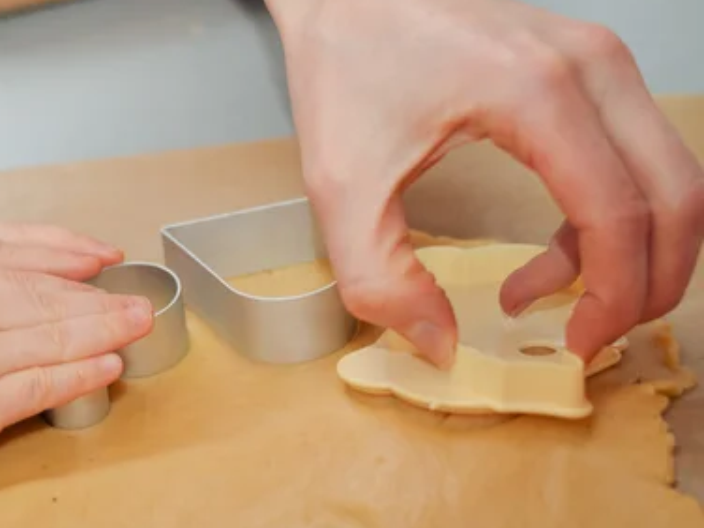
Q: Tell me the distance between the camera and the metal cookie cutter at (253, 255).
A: 61.1 cm
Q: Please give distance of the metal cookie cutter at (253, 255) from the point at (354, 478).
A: 12.4 cm
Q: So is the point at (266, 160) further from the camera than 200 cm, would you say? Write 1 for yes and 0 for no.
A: 0
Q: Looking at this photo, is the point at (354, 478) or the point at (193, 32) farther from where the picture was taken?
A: the point at (193, 32)
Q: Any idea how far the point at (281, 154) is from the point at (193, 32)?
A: 9.6 cm
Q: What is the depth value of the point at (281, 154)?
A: 69.4 cm
